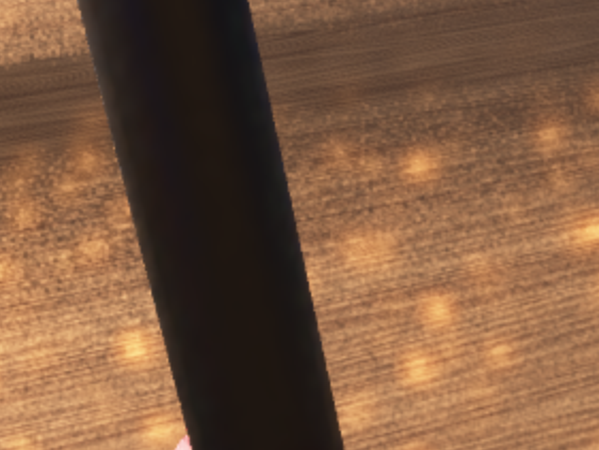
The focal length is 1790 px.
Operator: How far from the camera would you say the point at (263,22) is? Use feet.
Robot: 8.6
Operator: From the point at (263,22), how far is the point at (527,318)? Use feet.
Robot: 4.2
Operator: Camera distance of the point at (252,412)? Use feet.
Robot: 2.0
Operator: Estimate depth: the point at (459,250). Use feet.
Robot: 5.2
